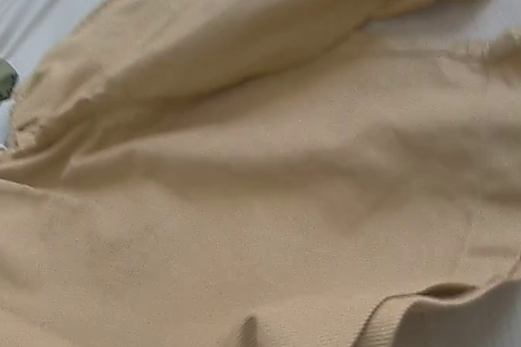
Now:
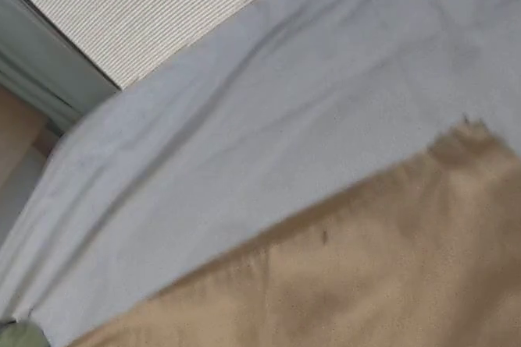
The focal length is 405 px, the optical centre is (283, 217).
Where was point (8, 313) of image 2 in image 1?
out of view
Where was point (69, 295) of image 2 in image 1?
[36, 40]
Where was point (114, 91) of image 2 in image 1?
out of view
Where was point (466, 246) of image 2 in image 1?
out of view
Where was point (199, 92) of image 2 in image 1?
out of view
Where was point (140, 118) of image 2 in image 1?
out of view
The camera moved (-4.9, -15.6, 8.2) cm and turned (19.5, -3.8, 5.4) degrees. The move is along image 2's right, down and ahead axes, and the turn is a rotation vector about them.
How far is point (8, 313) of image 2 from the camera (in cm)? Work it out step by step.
Same point in image 1: out of view, so can't triangulate
Depth ~ 62.2 cm
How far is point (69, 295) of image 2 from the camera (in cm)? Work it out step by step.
Same point in image 1: (36, 40)
Lens distortion: too large to triangulate
Depth ~ 52.3 cm
